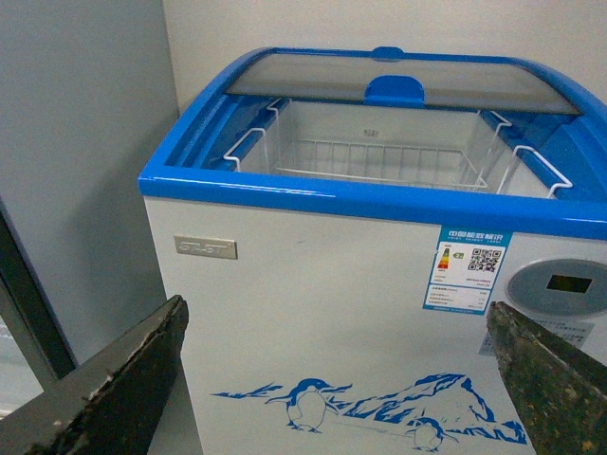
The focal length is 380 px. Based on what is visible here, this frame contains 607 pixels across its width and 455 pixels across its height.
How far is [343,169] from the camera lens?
0.893m

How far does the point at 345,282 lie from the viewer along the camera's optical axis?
0.412m

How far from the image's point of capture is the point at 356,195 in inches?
14.19

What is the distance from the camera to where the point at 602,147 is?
0.439 metres

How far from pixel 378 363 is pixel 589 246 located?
25.8cm

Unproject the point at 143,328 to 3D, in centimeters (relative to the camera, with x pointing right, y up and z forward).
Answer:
(-3.5, -2.1, 8.2)

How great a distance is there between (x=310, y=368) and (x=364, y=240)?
211 millimetres

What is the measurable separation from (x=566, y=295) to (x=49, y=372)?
0.726 meters

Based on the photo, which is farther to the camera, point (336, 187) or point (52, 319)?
point (52, 319)

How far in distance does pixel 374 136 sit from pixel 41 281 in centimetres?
68.3

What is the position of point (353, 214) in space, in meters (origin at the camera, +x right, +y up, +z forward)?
(0.048, 0.017, 0.366)

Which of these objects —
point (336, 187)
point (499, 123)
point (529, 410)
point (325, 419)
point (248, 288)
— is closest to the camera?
point (529, 410)

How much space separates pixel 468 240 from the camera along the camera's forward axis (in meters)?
0.363

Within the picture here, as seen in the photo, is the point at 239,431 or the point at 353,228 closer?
the point at 353,228

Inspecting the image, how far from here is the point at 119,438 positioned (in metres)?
0.071

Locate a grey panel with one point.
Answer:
[77, 171]

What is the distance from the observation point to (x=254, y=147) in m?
0.589

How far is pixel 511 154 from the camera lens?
603 mm
